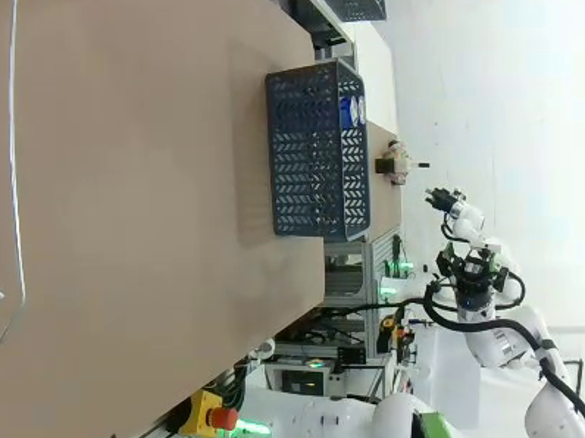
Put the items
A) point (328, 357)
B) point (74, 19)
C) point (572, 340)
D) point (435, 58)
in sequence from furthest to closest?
1. point (435, 58)
2. point (572, 340)
3. point (328, 357)
4. point (74, 19)

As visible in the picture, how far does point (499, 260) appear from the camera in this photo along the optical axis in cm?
105.4

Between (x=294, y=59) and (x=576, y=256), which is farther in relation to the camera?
(x=576, y=256)

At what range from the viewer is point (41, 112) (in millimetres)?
402

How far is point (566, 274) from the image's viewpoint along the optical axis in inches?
155.55

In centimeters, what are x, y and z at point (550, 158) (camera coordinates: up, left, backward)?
(54.4, -209.5, -399.0)

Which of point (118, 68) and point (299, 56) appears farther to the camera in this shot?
point (299, 56)

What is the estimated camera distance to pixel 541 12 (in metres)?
3.975

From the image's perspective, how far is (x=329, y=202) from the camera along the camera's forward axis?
0.834m

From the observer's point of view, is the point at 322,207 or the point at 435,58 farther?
the point at 435,58

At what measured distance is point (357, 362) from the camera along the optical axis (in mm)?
2945

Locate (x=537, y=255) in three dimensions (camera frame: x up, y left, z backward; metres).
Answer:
(-0.245, -2.000, -4.031)

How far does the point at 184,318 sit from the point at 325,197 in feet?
1.070

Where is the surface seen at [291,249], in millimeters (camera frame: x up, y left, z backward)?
(-56, 1, -990)

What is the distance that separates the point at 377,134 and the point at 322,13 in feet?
5.030

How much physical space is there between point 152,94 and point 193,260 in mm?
206

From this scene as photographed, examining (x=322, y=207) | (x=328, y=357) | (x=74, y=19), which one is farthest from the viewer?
(x=328, y=357)

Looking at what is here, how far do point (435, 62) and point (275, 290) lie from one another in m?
3.888

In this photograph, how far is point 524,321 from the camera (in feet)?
3.506

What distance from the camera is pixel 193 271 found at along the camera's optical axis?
635 mm

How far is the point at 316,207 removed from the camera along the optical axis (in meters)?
0.844

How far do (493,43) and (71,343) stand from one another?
14.590ft

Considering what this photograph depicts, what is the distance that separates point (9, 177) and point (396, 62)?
14.394 ft
